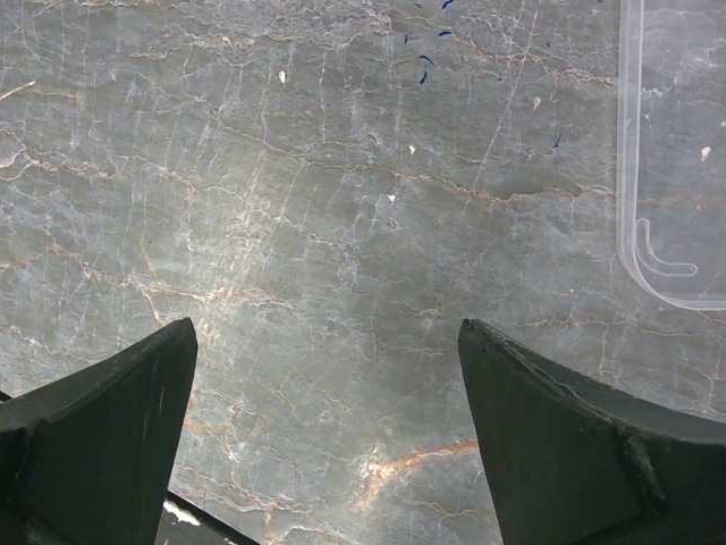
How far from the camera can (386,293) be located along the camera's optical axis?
23.7 cm

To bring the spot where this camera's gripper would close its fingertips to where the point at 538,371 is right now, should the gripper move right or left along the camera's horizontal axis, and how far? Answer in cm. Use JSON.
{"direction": "right", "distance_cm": 4.7}

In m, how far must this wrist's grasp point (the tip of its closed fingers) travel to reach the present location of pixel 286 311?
0.099

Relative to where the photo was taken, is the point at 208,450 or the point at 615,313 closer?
the point at 615,313

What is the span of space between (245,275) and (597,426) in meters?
0.196

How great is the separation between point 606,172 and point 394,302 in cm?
11.0

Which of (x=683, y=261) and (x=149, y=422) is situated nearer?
(x=149, y=422)

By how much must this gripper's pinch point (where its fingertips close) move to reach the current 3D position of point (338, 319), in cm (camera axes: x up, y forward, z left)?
(-0.6, 9.2, 0.1)

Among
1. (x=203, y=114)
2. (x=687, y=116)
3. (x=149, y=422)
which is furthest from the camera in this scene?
(x=203, y=114)

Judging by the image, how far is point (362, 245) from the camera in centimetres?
23.7

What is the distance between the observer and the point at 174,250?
0.249 meters

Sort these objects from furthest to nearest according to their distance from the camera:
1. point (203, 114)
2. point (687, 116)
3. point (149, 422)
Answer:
point (203, 114) > point (687, 116) > point (149, 422)

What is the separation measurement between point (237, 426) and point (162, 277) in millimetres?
87

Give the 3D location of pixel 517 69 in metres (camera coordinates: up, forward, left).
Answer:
(0.090, 0.223, -0.069)

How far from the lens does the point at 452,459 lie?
239 mm

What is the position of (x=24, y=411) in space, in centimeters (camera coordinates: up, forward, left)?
(-2.3, 7.5, 5.5)

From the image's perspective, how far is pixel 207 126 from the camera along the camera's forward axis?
24.2 cm

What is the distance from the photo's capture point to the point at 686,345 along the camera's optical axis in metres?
0.223

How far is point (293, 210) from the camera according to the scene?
24.0 centimetres

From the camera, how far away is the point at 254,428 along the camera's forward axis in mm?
251

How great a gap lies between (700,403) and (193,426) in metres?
0.242

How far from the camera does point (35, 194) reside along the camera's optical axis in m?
0.257

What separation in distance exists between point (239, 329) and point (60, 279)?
107 mm

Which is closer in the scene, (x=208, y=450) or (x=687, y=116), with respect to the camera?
(x=687, y=116)

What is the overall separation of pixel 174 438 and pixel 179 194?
0.506ft

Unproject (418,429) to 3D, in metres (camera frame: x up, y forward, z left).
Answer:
(-0.076, 0.240, -0.026)

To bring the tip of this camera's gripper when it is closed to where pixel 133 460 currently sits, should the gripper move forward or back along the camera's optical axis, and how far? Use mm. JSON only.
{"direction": "back", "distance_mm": 50}
